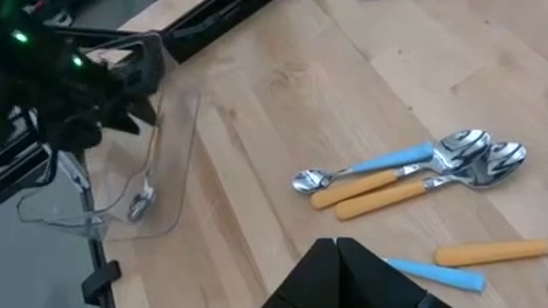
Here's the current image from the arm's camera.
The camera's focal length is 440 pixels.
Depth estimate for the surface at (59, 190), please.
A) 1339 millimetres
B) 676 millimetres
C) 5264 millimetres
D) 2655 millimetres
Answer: B
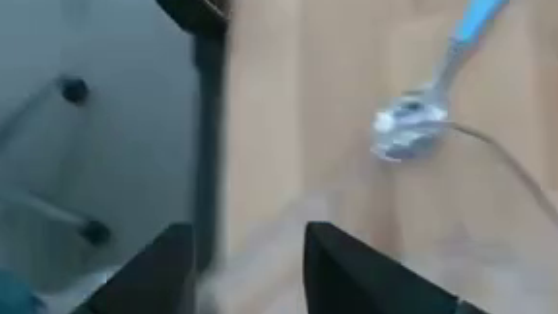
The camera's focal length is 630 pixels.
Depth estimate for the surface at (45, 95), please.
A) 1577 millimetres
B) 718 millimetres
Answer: A
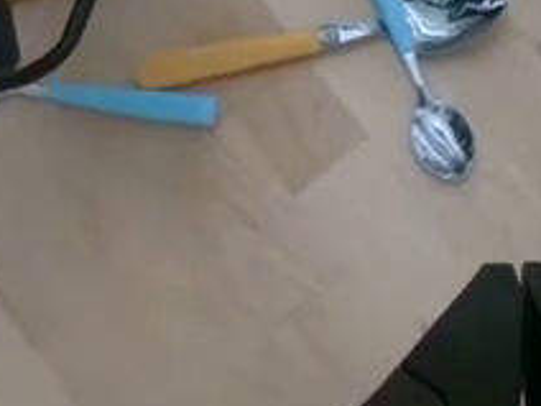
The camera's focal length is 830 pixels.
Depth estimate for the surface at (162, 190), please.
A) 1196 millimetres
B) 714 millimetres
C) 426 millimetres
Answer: C
